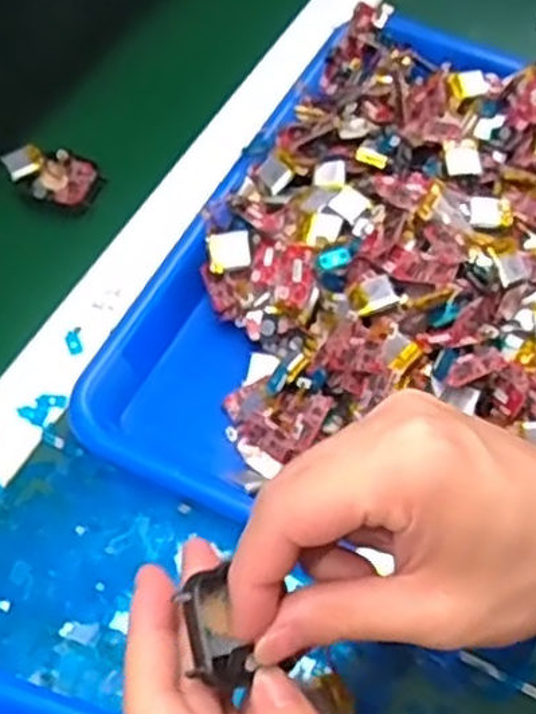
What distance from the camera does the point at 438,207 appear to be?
0.438 meters

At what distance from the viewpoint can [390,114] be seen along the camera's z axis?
511mm

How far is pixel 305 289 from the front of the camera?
0.438m

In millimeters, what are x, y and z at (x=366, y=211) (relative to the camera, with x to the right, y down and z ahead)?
(50, -73, 461)

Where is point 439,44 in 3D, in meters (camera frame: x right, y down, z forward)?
(0.105, -0.185, 0.557)

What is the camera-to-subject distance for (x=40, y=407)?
1.555 feet

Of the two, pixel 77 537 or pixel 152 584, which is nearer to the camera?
pixel 152 584

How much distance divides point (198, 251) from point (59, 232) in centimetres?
10.6

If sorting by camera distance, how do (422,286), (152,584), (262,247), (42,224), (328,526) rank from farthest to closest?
(42,224) > (262,247) > (422,286) > (152,584) > (328,526)

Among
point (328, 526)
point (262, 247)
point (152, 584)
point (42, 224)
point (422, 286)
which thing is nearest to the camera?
point (328, 526)

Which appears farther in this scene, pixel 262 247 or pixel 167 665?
pixel 262 247

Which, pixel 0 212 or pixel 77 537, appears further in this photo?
pixel 0 212

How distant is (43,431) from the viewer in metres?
0.467

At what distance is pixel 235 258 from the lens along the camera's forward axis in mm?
472

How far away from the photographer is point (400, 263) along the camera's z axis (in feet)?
1.389

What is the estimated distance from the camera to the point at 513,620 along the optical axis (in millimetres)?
248

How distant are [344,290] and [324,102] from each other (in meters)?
0.146

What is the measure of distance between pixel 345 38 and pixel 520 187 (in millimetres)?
153

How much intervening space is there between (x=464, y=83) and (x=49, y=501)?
1.080 ft

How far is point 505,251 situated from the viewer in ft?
1.397

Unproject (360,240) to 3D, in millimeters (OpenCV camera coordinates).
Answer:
(47, -57, 451)

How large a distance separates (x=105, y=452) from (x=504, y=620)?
0.775 ft

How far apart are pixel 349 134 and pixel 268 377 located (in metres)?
0.154
